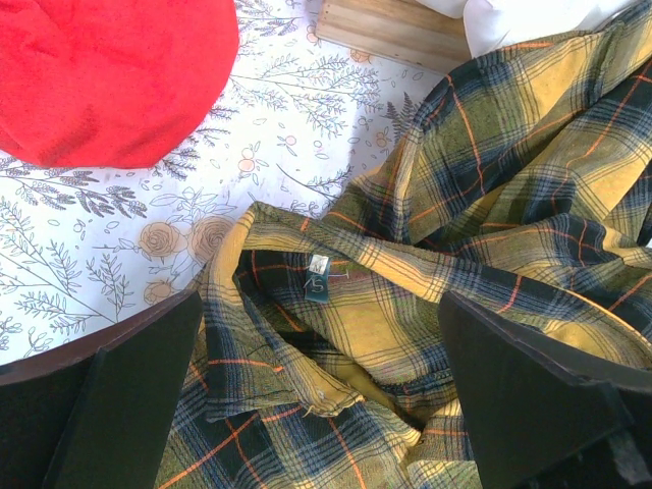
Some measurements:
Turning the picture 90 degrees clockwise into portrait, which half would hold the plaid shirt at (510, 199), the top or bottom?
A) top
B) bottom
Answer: B) bottom
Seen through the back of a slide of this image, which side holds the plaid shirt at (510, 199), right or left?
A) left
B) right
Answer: A) left
